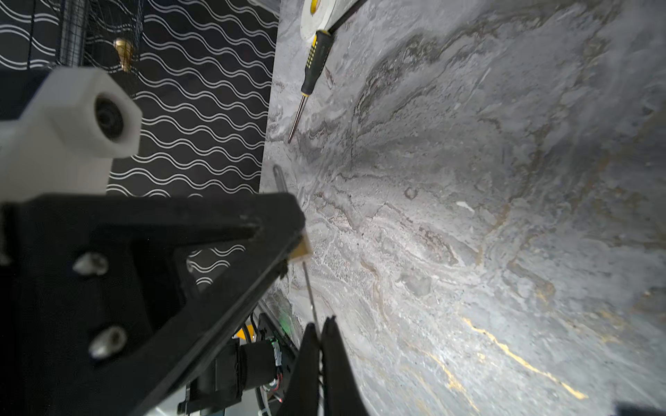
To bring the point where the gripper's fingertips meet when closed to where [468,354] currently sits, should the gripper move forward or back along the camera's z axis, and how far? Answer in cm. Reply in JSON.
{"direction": "forward", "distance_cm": 7.6}

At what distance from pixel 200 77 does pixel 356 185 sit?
20.97 inches

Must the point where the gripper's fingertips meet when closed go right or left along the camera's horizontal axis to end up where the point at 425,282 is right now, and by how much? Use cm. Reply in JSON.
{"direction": "right", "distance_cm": 9.2}

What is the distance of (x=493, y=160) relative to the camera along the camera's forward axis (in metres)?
0.168

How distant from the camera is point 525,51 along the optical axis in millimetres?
158

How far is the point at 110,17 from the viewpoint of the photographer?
48.7 cm

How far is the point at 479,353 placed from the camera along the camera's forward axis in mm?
164

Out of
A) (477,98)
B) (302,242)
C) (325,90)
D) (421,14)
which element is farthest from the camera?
(325,90)

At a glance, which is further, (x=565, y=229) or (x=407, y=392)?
(x=407, y=392)

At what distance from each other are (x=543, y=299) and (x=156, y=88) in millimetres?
718

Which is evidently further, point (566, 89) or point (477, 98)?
point (477, 98)

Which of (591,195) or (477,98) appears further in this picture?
(477,98)

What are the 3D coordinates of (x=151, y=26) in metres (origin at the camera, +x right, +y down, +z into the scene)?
(-0.386, -0.374, 0.527)

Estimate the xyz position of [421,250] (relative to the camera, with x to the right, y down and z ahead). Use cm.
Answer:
(9.0, 4.0, 20.9)

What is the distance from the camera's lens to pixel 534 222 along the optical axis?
14.6cm

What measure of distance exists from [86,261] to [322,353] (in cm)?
7.3

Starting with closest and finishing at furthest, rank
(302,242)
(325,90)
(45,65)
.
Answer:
(302,242) → (325,90) → (45,65)

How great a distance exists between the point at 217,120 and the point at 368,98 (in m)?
0.471

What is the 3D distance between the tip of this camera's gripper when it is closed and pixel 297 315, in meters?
0.316

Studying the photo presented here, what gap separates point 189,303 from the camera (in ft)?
0.227

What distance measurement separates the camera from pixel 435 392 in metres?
0.187

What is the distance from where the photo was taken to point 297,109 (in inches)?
18.15

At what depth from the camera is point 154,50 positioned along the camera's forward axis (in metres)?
0.533

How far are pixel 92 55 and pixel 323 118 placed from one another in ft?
1.663

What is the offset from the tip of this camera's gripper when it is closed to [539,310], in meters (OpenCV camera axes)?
(0.133, 0.011, 0.046)

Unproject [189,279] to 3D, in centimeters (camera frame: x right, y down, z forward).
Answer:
(-6.3, 3.5, 11.1)

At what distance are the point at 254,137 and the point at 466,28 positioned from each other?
0.568 metres
